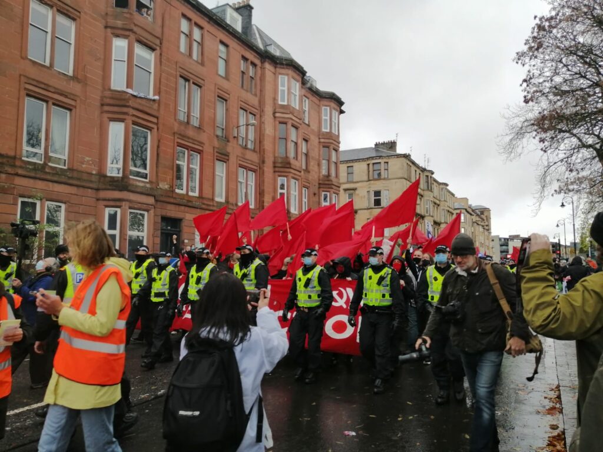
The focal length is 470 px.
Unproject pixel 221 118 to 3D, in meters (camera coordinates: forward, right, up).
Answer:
(25.58, -4.39, 5.90)

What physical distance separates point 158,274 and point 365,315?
3.89m

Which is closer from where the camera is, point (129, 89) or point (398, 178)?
point (129, 89)

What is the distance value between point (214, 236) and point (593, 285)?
1114 centimetres

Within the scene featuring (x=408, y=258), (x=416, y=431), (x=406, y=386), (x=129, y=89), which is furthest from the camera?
(x=129, y=89)

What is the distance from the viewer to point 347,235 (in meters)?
11.9

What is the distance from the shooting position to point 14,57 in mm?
15773

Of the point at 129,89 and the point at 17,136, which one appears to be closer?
the point at 17,136

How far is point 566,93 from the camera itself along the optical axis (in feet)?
57.6

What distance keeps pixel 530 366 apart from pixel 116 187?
15906 mm

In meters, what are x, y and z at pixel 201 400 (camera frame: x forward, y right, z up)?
(2.34, -0.50, -0.87)

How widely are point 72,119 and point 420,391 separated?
16531 mm

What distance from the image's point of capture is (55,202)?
16844 mm

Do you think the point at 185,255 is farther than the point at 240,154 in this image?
No

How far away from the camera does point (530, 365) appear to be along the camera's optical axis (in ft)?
27.4

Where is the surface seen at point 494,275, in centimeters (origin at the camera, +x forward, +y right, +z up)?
(437, 180, -46)

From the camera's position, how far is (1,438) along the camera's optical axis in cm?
337

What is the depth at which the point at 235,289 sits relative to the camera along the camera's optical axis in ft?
8.79

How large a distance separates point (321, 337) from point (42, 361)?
4.00 metres

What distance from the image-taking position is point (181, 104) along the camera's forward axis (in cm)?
2295

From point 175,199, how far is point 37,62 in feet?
25.2

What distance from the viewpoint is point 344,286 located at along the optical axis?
8492mm

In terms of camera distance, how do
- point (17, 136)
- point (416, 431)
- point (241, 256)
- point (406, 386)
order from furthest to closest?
point (17, 136)
point (241, 256)
point (406, 386)
point (416, 431)
